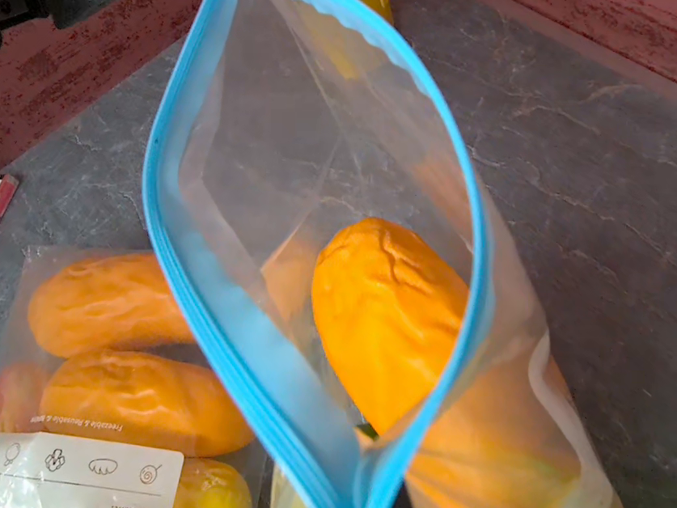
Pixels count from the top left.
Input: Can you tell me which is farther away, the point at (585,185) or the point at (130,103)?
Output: point at (130,103)
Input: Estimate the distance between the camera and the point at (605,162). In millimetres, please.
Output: 439
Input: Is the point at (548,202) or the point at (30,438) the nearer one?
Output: point at (30,438)
